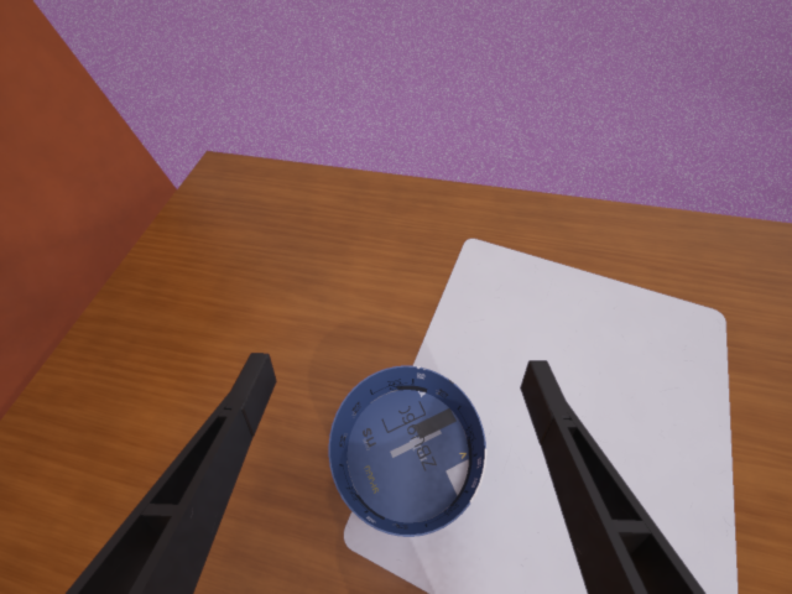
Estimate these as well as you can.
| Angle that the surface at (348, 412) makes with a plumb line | 3° |
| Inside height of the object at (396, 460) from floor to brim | 0.06 metres |
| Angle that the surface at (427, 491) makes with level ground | 0° |
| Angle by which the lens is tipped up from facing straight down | 30° |
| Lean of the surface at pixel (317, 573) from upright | 90° |
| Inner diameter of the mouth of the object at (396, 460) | 0.11 metres |
